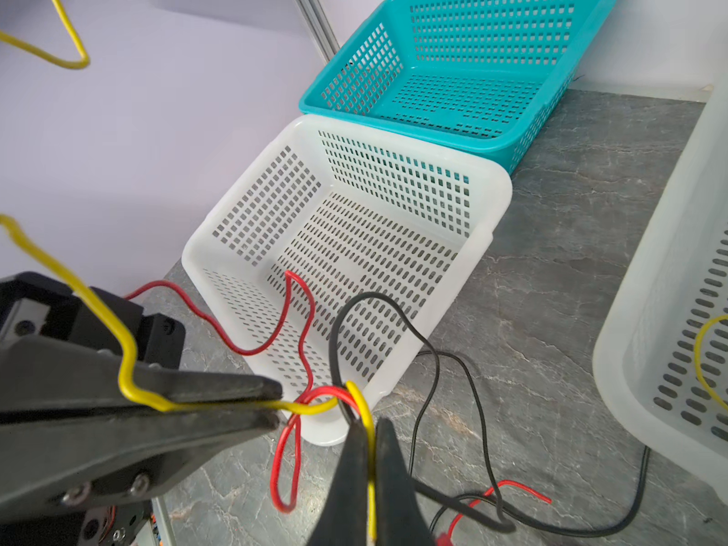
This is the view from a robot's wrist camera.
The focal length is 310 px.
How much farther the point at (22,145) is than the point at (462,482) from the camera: 19.1 cm.
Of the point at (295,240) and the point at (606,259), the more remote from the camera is the point at (295,240).
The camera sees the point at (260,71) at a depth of 63.1 cm.
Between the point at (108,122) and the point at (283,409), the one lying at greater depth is the point at (108,122).
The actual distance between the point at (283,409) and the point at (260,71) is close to 71.2 cm.
